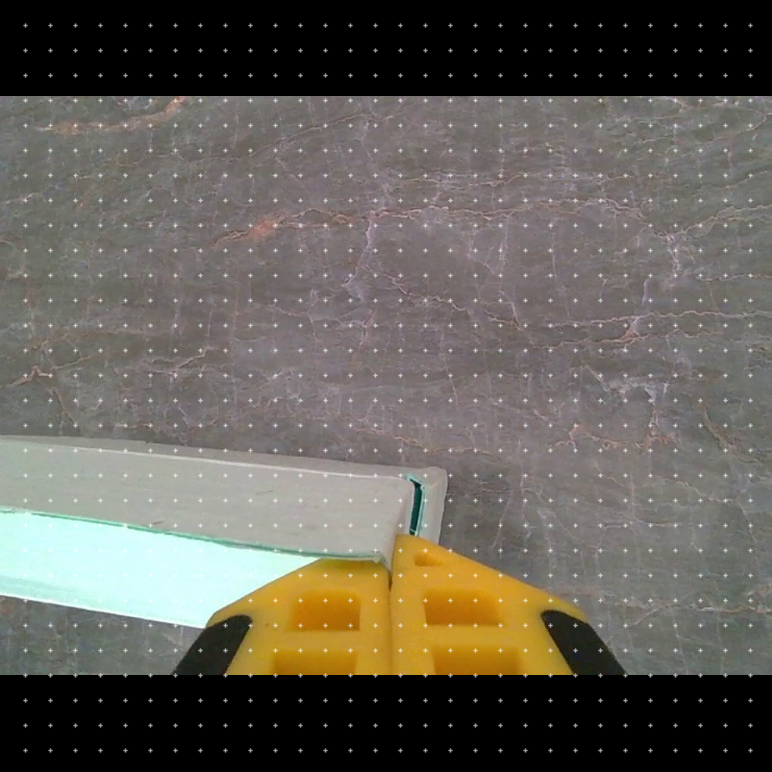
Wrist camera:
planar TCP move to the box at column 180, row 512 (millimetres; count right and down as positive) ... -41, -10
